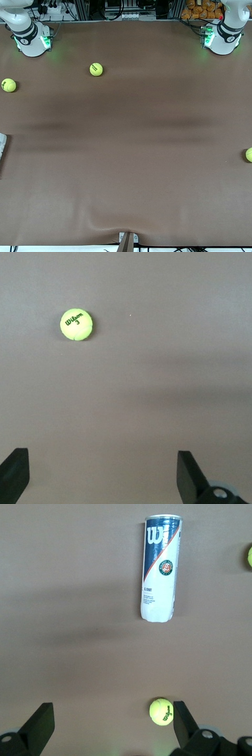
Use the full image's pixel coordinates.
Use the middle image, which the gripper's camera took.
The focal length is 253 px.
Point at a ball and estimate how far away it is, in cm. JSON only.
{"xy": [77, 324], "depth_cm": 52.4}
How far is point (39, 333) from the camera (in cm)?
58.4
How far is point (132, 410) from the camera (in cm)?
62.2
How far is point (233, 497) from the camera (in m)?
0.102
